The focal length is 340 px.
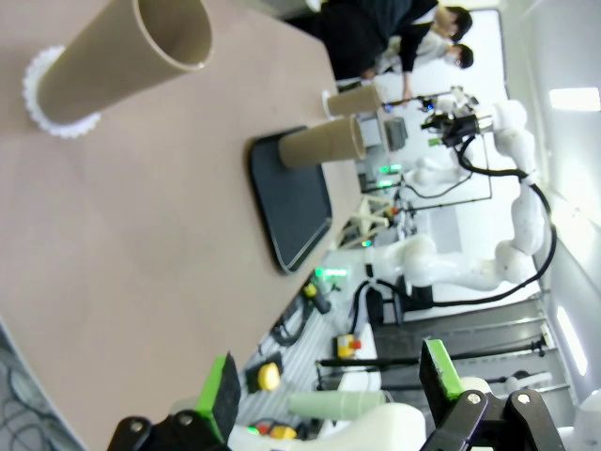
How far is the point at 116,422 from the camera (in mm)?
272

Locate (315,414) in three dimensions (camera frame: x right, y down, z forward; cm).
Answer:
(4.1, 50.7, 85.2)

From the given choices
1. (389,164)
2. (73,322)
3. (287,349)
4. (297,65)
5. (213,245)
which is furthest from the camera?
(389,164)

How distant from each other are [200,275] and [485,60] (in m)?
4.124

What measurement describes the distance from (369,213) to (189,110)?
1.853 meters

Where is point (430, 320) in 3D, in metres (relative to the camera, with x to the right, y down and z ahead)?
(1.647, 1.136, 4.017)

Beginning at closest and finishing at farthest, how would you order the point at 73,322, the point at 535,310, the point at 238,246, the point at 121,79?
the point at 121,79
the point at 73,322
the point at 238,246
the point at 535,310

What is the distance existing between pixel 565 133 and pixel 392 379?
3.159m

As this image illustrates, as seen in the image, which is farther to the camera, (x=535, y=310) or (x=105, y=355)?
(x=535, y=310)

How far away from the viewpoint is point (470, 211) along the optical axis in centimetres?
301.6

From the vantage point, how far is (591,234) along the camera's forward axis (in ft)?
8.775

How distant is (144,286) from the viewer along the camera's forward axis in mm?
341

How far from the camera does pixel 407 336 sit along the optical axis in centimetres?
354.2

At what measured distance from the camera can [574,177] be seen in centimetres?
288.9

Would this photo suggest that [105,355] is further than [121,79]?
Yes

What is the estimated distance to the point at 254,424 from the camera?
0.719 meters

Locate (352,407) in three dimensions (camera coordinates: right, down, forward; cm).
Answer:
(13.6, 45.8, 80.3)

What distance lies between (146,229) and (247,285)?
0.690ft

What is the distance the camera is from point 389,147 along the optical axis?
90.50 inches

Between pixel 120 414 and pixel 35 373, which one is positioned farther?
pixel 120 414

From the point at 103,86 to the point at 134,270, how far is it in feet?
0.637

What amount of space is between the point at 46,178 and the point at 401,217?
2680 mm

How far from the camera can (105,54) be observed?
0.608 feet
